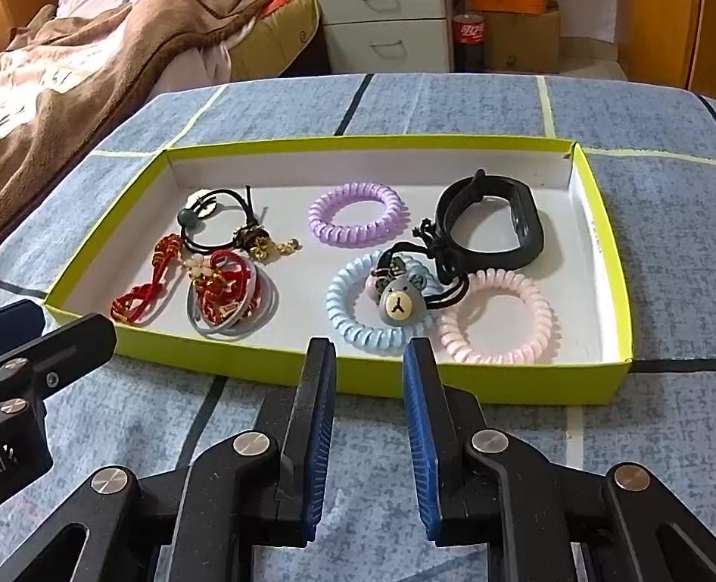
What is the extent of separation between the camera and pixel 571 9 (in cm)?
136.1

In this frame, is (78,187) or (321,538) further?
(78,187)

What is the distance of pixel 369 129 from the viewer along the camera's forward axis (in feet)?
1.083

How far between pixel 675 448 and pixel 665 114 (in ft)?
0.912

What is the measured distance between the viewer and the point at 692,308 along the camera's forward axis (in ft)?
0.608

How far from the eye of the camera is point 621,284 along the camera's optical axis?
0.168m

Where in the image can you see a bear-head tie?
(403, 302)

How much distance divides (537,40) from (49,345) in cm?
162.7

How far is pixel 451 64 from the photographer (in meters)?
1.297

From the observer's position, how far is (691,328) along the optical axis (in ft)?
0.588

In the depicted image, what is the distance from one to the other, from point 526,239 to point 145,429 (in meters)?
0.200

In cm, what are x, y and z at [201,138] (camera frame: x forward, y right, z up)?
(36.5, -13.4, 12.7)

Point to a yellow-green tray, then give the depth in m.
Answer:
[521, 384], 0.161 m

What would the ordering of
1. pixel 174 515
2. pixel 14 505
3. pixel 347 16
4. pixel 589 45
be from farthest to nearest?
pixel 589 45 → pixel 347 16 → pixel 14 505 → pixel 174 515

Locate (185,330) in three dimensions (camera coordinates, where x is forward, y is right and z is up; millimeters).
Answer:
(228, -88, -21)

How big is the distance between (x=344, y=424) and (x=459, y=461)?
0.111 metres

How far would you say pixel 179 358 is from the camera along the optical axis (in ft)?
0.654

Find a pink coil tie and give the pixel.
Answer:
(540,316)

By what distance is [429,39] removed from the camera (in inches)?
48.04

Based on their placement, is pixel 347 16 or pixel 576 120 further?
pixel 347 16
